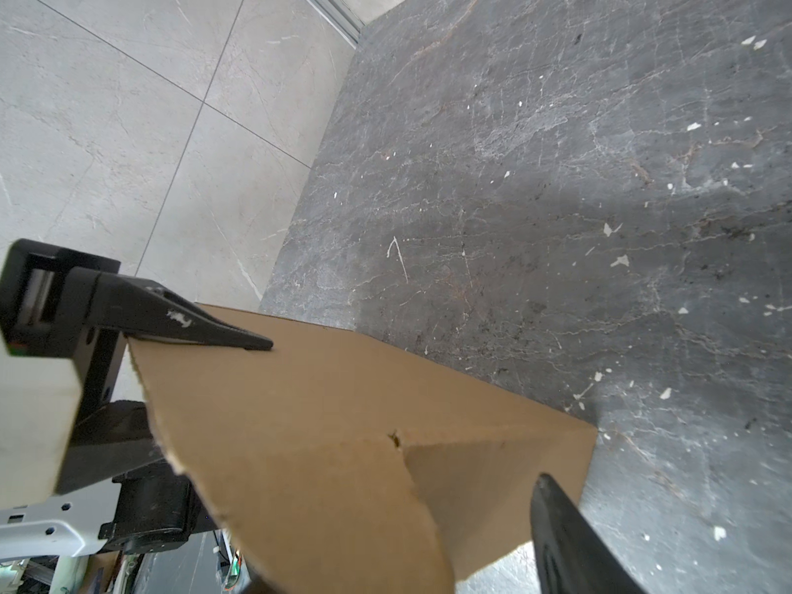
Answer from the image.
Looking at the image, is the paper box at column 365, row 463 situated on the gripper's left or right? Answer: left
